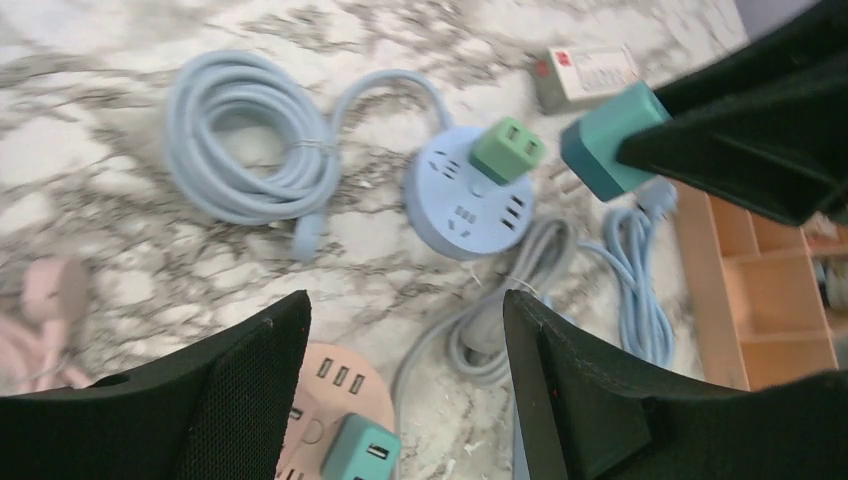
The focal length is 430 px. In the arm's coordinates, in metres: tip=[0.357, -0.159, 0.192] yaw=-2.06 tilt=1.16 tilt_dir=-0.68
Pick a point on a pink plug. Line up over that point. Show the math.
Pink plug: at (54, 299)
Where the gripper would land: (313, 328)
Offset right in the picture ≈ -0.141 m
Offset up in the picture ≈ 0.009 m
Picture right, in the arm's axes = (cos(yaw), sin(yaw)) = (cos(-2.06), sin(-2.06)) = (-0.470, -0.883)
Picture up, in the arm's axes = (-sin(yaw), cos(yaw)) = (0.883, -0.470)
Move = offset right × picture right + offset up × picture up = -0.141 × (-0.470, -0.883) + 0.009 × (0.883, -0.470) = (0.074, 0.120) m
New position = tip + move = (0.357, -0.159) + (0.074, 0.120) = (0.431, -0.039) m
Distance to move = √(0.074² + 0.120²) = 0.141 m
Lined up before the move (within 0.02 m)? 0.141 ≥ 0.02, so no
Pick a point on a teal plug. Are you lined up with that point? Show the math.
Teal plug: at (507, 152)
Where the gripper would land: (313, 328)
Offset right in the picture ≈ 0.119 m
Offset up in the picture ≈ 0.126 m
Picture right, in the arm's axes = (cos(yaw), sin(yaw)) = (cos(-2.06), sin(-2.06)) = (-0.470, -0.883)
Picture up, in the arm's axes = (-sin(yaw), cos(yaw)) = (0.883, -0.470)
Move = offset right × picture right + offset up × picture up = 0.119 × (-0.470, -0.883) + 0.126 × (0.883, -0.470) = (0.055, -0.164) m
New position = tip + move = (0.357, -0.159) + (0.055, -0.164) = (0.412, -0.323) m
Distance to move = √(0.055² + (-0.164)²) = 0.173 m
Lined up (within 0.02 m)? 0.173 ≥ 0.02, so no
